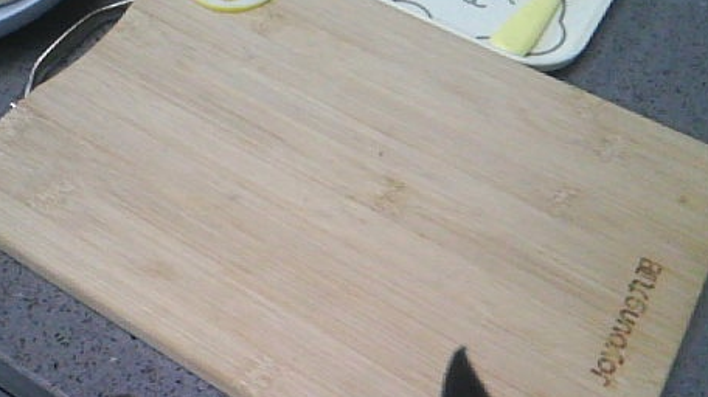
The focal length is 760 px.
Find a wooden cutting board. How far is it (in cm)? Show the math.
Position in the image: (311, 193)
Opposite edges: (29, 97), (665, 376)
Apparent size = √((665 - 29)² + (376 - 97)²) = 695 px
Actual size ≈ 32.7 cm
Distance from the camera = focal length × actual size / apparent size = 760 × 32.7 / 695 = 35.8 cm
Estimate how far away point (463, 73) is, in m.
0.414
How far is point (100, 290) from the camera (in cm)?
34.2
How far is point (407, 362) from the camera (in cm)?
32.4
